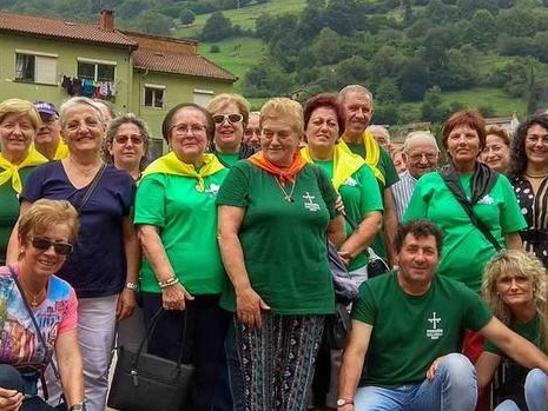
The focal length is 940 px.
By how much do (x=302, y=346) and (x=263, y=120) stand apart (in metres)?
1.21

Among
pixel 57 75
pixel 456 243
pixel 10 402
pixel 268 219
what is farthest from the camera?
pixel 57 75

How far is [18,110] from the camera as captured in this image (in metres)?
5.40

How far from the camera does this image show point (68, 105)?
5.20 m

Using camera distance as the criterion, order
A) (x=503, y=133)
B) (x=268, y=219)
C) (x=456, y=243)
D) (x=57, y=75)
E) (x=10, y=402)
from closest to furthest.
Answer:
(x=10, y=402) → (x=268, y=219) → (x=456, y=243) → (x=503, y=133) → (x=57, y=75)

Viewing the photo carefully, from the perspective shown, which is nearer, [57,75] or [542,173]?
[542,173]

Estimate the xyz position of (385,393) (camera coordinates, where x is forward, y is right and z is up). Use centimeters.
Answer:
(521, 61, -103)

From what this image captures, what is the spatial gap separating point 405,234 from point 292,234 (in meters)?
0.73

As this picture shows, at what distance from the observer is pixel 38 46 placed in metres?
47.4

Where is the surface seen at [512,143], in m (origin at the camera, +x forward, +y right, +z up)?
(6.44, 1.61, 0.42)

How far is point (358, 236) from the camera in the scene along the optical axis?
18.0ft

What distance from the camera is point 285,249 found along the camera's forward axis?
4.80 m

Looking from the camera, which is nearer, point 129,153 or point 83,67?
point 129,153

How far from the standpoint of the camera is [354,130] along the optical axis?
630 centimetres

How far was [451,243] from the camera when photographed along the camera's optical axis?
18.7 ft

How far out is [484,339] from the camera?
552cm

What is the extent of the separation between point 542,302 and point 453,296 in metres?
0.49

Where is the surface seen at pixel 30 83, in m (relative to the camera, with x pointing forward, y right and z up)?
(47.36, -12.41, 6.24)

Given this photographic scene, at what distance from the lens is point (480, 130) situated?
583 centimetres

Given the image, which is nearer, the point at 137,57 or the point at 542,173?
the point at 542,173

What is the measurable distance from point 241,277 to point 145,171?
2.95 feet

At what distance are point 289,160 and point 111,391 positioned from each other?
59.0 inches

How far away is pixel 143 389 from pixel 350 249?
4.89 ft
